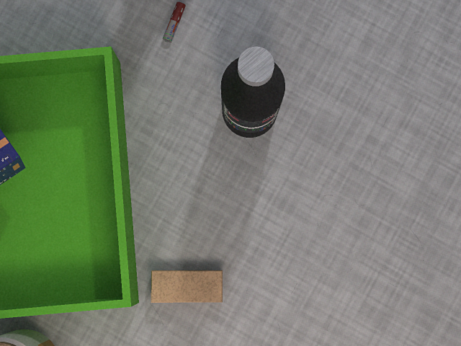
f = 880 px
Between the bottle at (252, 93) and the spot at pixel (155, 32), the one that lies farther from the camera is the spot at pixel (155, 32).
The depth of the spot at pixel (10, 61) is 35 inches.
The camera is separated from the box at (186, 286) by 36 inches.
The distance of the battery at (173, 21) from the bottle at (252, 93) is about 9 inches.
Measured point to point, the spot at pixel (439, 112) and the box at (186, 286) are 13 inches apart.
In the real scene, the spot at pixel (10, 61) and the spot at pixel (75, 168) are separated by 5 inches, point to point.
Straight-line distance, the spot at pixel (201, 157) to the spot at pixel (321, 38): 7 inches.
